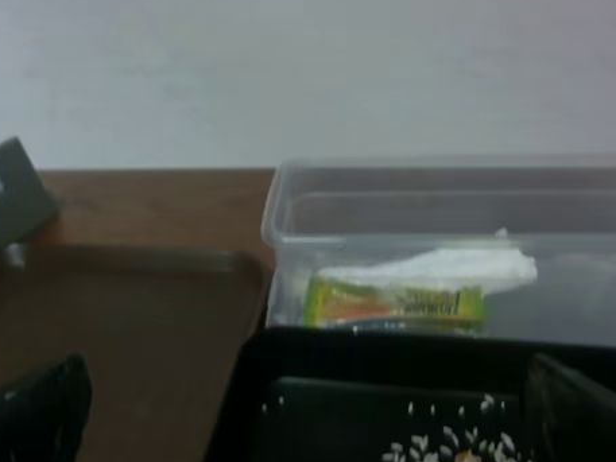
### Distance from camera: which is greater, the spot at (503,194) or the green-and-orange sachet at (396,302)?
The spot at (503,194), I'd say.

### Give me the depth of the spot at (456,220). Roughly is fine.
Roughly 39 cm from the viewpoint.

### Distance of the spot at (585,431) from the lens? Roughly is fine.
Depth: 8 cm.

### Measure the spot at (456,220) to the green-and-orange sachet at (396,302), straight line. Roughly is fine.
Around 11 cm, point to point.

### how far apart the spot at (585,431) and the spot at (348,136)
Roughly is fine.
Roughly 54 cm in a straight line.

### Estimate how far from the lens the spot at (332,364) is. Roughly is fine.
29 cm from the camera.

